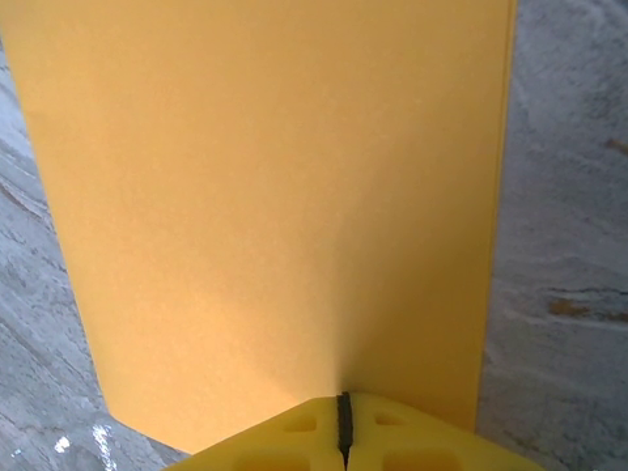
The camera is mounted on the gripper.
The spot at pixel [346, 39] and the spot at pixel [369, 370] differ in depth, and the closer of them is the spot at pixel [346, 39].
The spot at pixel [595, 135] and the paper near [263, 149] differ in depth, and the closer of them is the spot at pixel [595, 135].
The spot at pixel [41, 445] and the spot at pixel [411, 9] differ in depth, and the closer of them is the spot at pixel [411, 9].
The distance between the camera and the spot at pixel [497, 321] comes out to 3 inches.
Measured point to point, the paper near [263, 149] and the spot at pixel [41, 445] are 7 inches apart.
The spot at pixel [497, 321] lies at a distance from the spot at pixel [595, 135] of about 1 inch.
